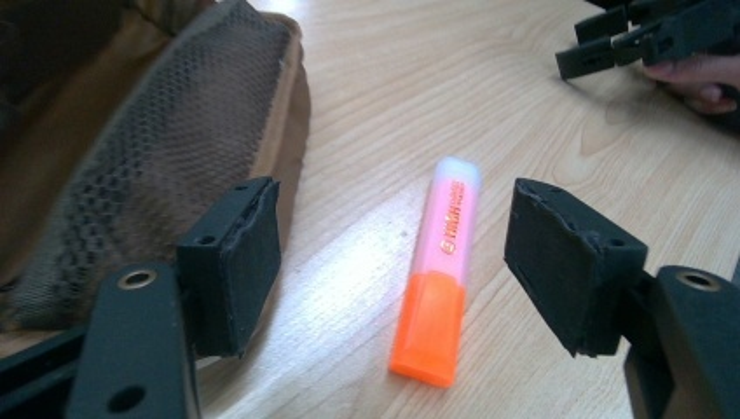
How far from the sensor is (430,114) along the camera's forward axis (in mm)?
258

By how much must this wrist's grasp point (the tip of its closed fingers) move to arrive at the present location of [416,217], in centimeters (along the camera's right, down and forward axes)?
(1.4, 0.2, 8.7)

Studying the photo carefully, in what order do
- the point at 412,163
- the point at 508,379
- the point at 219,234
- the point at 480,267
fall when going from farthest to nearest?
the point at 412,163 → the point at 480,267 → the point at 508,379 → the point at 219,234

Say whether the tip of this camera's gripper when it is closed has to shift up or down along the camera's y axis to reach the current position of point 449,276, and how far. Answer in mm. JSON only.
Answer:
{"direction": "down", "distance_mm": 26}

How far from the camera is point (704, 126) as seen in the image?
305 millimetres

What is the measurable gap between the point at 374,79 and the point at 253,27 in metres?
0.097

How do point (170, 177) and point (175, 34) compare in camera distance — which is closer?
point (170, 177)

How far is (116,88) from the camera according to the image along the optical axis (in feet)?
0.686

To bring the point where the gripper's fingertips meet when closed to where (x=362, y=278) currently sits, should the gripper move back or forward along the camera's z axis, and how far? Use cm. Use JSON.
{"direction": "forward", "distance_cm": 6.0}

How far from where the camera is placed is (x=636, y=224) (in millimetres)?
221

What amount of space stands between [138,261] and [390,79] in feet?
0.711

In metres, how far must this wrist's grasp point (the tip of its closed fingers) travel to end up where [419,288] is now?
0.056

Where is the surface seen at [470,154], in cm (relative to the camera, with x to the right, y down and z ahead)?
(6.3, -3.5, 23.8)

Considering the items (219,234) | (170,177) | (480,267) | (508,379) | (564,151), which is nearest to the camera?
(219,234)

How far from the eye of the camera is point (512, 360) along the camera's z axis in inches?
6.20

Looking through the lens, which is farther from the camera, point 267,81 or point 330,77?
point 330,77

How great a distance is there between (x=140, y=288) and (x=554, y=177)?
23.2 centimetres

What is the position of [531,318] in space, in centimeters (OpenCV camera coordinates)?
(7.3, 4.9, 17.1)

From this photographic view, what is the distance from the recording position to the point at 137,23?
22.9cm

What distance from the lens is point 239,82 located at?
0.176 meters

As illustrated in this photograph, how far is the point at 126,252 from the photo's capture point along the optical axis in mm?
112

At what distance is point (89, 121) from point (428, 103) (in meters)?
0.200

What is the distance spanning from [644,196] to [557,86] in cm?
12.0

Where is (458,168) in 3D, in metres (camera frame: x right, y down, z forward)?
(0.048, -0.022, 0.205)

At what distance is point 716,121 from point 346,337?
0.357 metres

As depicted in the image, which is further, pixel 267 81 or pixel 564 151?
pixel 564 151

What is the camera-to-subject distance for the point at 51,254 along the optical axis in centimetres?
10.5
